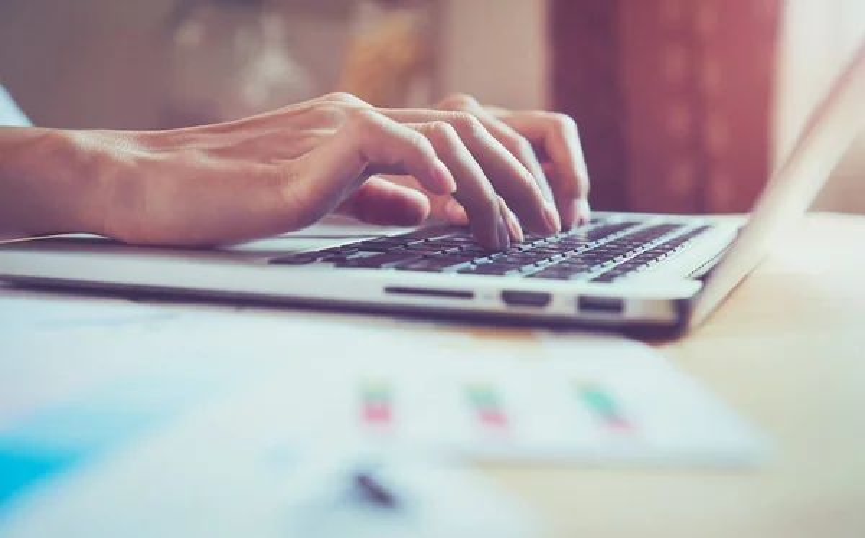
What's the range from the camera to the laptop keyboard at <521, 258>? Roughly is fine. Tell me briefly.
From where the picture was taken, the laptop keyboard at <521, 258> is about 16 inches away.
